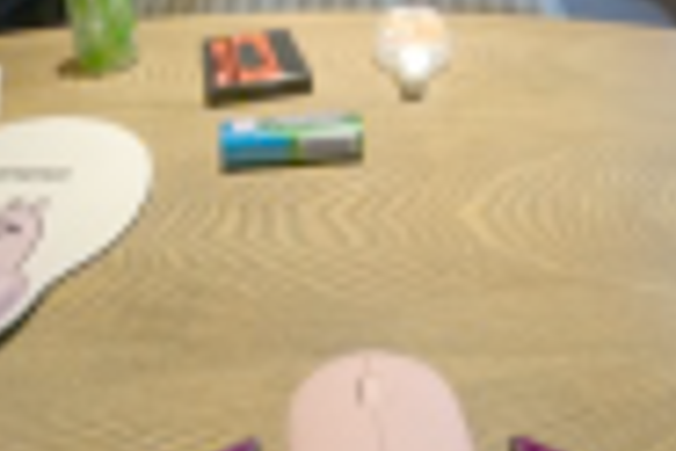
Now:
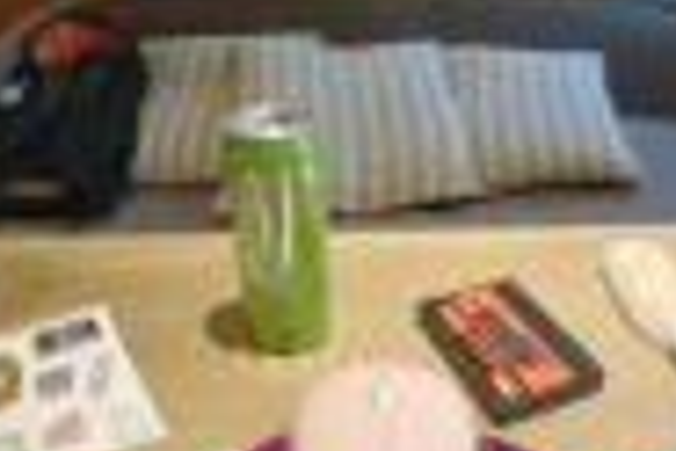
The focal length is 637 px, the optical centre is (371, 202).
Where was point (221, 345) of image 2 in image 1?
[60, 74]
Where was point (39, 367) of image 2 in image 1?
out of view
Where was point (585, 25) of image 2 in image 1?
out of view
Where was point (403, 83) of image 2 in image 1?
out of view
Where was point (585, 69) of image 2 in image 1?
out of view
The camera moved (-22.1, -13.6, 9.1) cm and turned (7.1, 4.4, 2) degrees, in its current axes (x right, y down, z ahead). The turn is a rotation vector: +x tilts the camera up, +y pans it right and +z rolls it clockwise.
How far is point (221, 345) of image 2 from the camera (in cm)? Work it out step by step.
Same point in image 1: (60, 74)
Lens distortion: too large to triangulate
Depth ~ 41.4 cm
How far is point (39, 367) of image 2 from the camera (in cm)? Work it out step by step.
Same point in image 1: out of view, so can't triangulate
Depth ~ 38.2 cm
